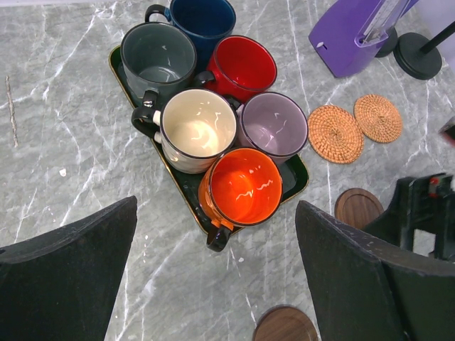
How far forward along the tool axis does the black tray at (293,170) sit relative to the gripper's fingertips?
Options: 4.6 in | 2.8 in | 7.6 in
7.6 in
What left-right shift would put the TCP in line with the smooth brown disc at (283,323)?
Options: 3.1 in to the left | 3.1 in to the right
3.1 in to the right
how much further does the gripper need to advance to be level with the woven coaster at (335,136)
Options: 28.4 in | 10.4 in | 17.2 in
10.4 in
